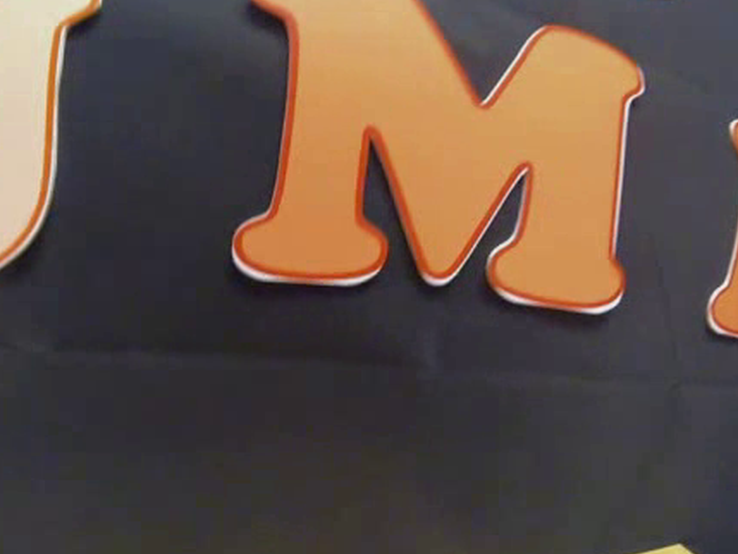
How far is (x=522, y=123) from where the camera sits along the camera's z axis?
47.1 cm

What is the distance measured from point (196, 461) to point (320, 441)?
0.364 feet

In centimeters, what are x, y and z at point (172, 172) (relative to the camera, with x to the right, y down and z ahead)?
(-14.1, -9.6, 39.8)

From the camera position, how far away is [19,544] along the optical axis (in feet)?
1.238

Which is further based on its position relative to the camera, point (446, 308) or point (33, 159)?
point (446, 308)

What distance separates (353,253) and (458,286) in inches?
4.05

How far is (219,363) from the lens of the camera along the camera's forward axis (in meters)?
0.422

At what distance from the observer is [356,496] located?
48.0cm

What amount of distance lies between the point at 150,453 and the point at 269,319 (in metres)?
0.165

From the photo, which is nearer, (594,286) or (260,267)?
(260,267)

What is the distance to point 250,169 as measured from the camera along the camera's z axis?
0.415m

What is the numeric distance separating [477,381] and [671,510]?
19.22 inches

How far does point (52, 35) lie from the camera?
35.8cm

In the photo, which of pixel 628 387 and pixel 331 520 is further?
pixel 628 387

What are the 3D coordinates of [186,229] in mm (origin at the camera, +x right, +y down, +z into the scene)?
(-135, -45, 405)

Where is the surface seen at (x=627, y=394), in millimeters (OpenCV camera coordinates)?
(305, 127, 580)

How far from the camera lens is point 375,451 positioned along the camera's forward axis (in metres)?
0.478

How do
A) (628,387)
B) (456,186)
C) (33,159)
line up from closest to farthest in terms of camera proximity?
(33,159)
(456,186)
(628,387)

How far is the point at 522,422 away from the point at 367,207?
0.948ft

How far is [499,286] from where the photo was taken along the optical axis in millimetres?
490

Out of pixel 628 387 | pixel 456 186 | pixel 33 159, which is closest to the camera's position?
pixel 33 159

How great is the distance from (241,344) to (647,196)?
446mm

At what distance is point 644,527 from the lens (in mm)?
665
